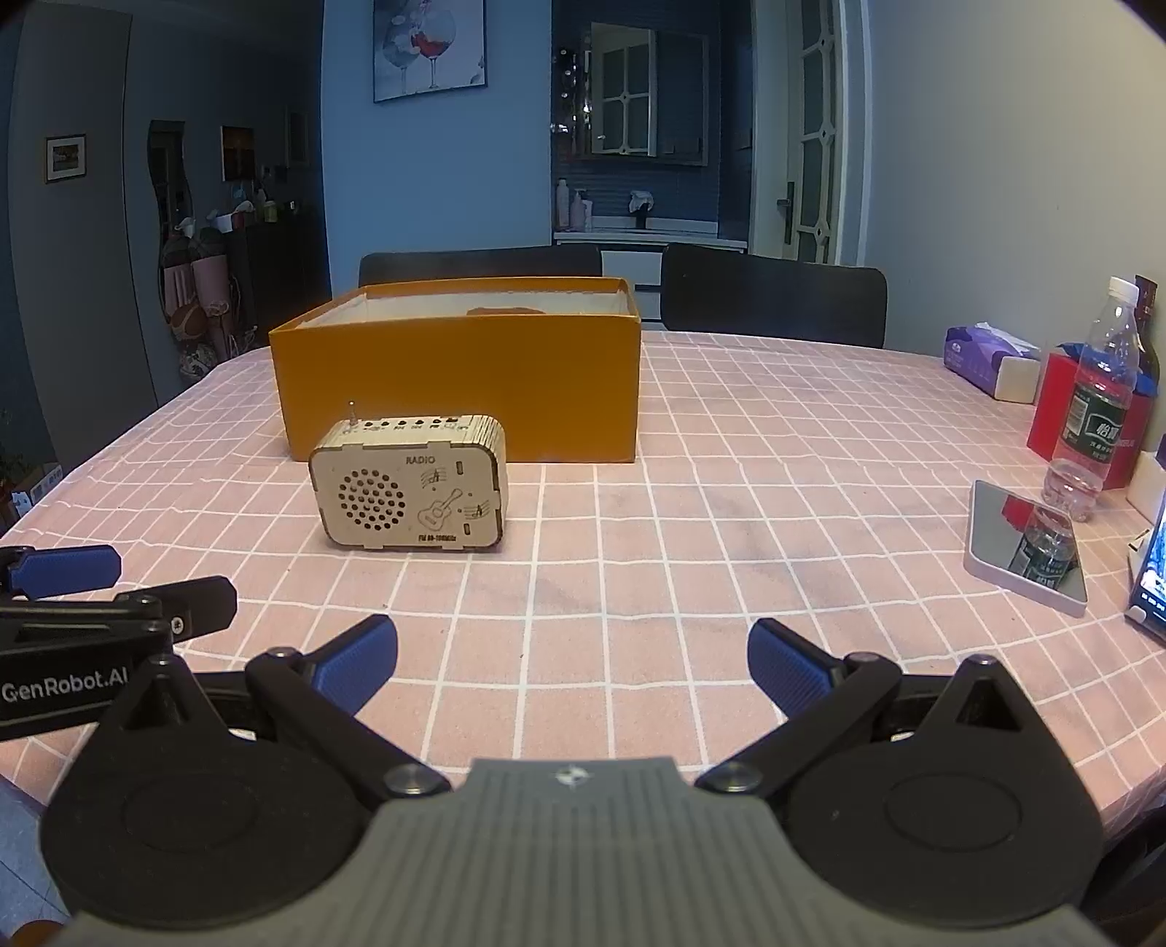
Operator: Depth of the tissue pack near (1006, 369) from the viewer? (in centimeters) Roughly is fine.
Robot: Seen from the camera, the tissue pack near (1006, 369) lies at a depth of 58 cm.
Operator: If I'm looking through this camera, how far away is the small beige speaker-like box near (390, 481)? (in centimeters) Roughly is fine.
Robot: Along the camera's viewing axis, the small beige speaker-like box near (390, 481) is 29 cm out.
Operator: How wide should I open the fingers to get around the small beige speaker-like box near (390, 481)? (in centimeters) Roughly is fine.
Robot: To fit around the small beige speaker-like box near (390, 481), the fingers should spread 7 cm.
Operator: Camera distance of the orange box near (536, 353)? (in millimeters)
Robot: In this image, the depth of the orange box near (536, 353) is roughly 363 mm.
